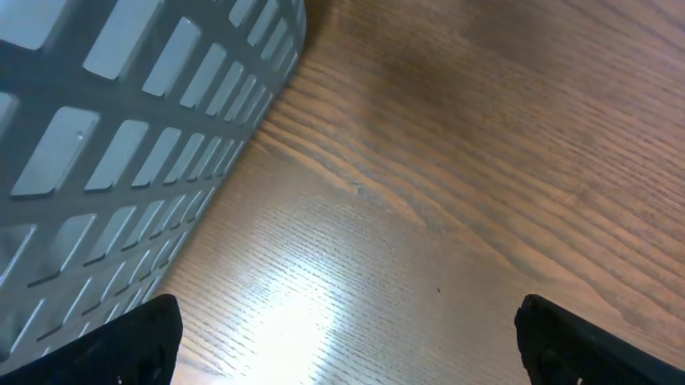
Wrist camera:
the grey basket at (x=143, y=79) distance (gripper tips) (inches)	4
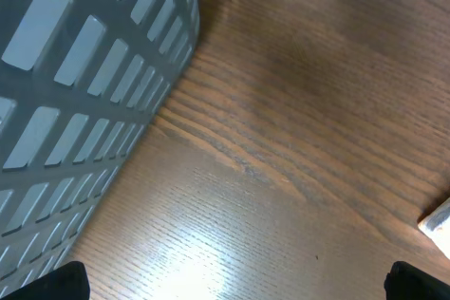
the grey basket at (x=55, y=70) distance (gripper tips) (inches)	4
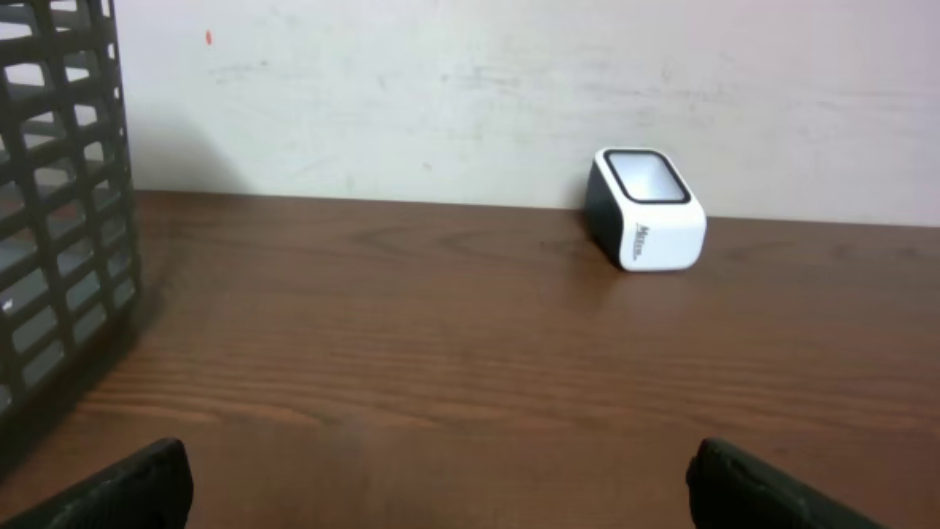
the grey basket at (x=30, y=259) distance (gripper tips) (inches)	10
